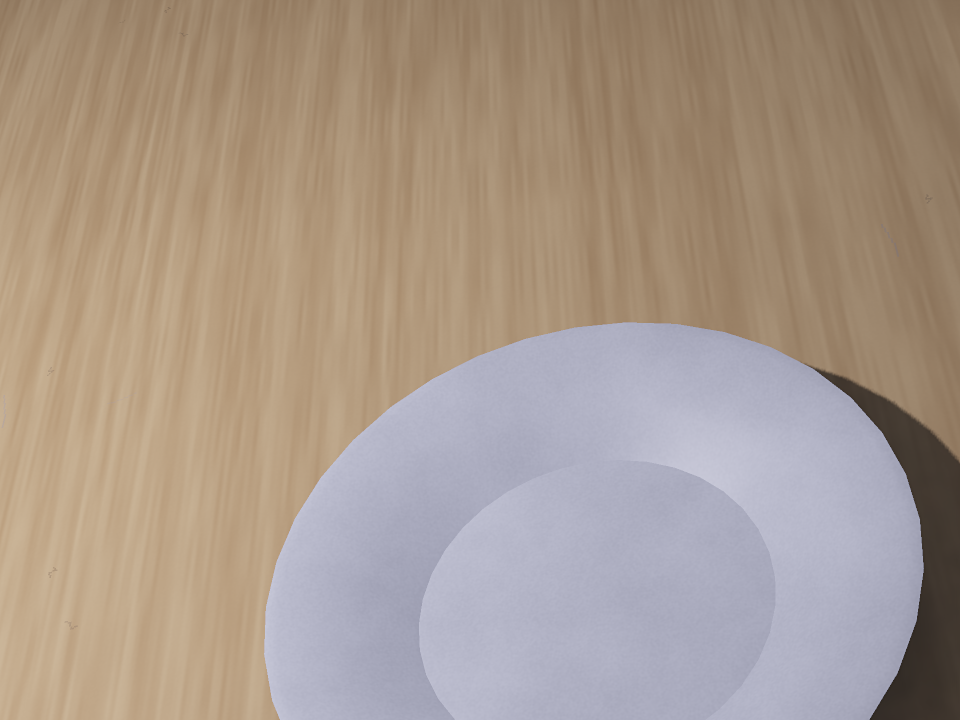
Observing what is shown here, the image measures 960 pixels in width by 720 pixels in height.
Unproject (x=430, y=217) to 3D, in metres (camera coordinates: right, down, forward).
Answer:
(-0.014, -0.042, 0.495)

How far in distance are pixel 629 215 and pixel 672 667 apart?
0.498ft

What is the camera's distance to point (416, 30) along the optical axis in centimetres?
56.3

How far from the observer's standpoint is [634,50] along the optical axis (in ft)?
1.721

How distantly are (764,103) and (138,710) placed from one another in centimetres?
24.4

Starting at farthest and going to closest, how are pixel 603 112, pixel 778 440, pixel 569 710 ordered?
1. pixel 603 112
2. pixel 778 440
3. pixel 569 710

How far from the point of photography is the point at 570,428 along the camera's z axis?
1.359ft

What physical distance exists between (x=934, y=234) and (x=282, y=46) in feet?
0.794

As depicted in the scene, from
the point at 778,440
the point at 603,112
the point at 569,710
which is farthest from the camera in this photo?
the point at 603,112

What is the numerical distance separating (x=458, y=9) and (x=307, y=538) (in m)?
0.231

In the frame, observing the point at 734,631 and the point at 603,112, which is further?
the point at 603,112

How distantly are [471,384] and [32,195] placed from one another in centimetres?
20.5

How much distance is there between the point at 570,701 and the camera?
1.203 ft

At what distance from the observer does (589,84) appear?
1.702 feet

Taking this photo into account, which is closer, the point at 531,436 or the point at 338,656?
the point at 338,656

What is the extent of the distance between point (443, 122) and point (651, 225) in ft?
0.292

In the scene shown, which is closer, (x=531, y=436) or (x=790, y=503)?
(x=790, y=503)

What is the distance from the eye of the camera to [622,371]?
41.5 cm

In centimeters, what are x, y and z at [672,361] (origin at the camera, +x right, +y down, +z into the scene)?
(4.7, 0.0, 41.1)

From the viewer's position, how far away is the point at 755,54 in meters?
0.508

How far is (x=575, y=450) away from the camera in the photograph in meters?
0.413

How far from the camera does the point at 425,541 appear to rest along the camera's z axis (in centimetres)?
40.4

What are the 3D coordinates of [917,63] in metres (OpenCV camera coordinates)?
(0.125, -0.085, 0.486)
